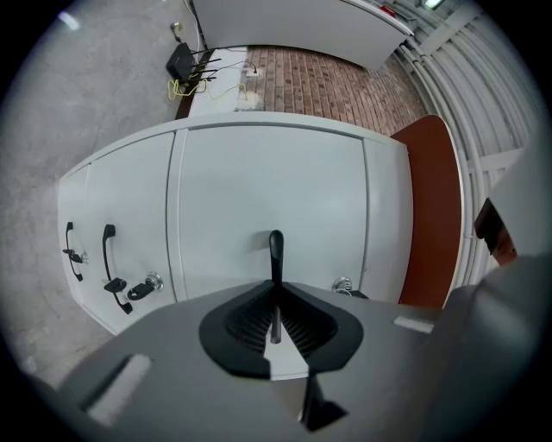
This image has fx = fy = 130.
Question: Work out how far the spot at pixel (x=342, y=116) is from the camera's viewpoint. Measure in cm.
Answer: 66.0 cm

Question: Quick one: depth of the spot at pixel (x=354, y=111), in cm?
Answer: 66.6 cm

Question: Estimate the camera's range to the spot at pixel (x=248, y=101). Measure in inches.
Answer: 24.4 in

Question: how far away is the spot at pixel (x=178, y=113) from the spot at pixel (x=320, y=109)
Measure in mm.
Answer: 862 mm

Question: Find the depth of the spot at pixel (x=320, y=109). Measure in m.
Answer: 0.649 m

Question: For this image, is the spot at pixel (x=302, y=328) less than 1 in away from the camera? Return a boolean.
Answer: false

